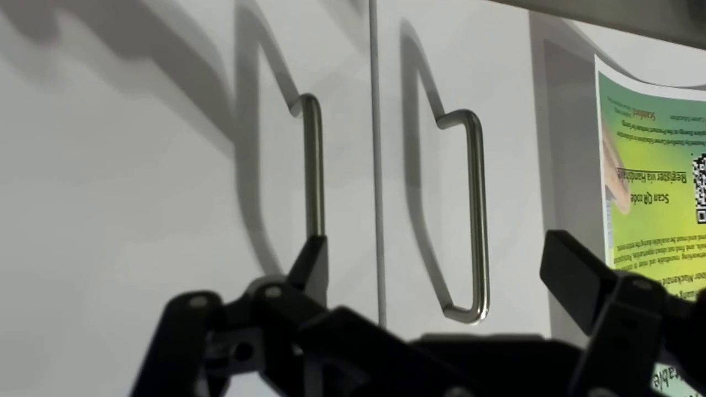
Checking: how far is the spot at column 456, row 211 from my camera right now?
About 0.220 metres.

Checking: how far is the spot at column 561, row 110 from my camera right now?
About 0.258 metres.

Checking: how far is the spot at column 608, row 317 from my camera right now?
About 0.094 metres.

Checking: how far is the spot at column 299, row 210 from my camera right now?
About 0.185 metres.

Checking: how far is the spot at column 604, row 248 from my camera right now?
About 0.230 metres.

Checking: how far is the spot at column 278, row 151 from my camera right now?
About 0.183 metres.

